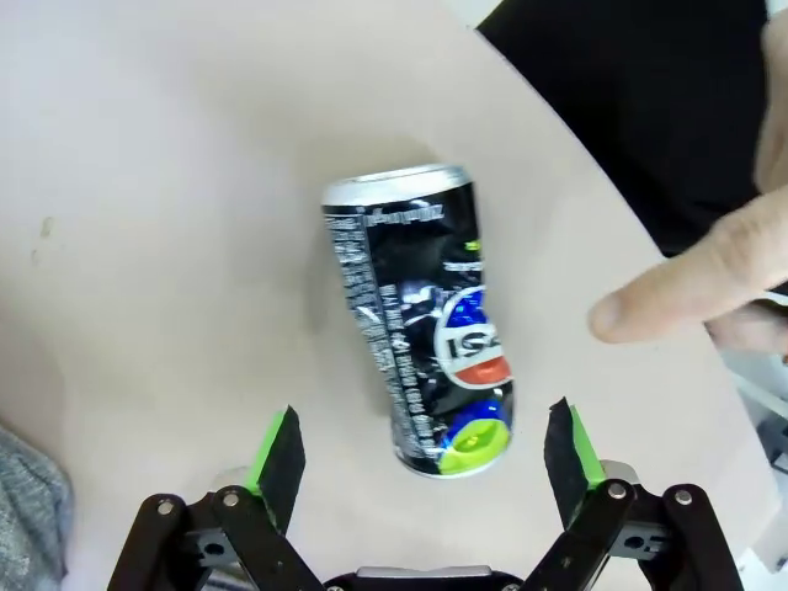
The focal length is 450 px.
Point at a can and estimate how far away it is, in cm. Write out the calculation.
Position in the image: (425, 334)
Endpoints: (363, 336), (484, 311)
Apparent size = √((484 − 363)² + (336 − 311)²) = 124 px
Actual size ≈ 4.1 cm
Distance = focal length × actual size / apparent size = 450 × 4.1 / 124 = 14.9 cm
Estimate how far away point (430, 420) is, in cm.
15.1
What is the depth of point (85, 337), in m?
0.152
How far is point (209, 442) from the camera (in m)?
0.181
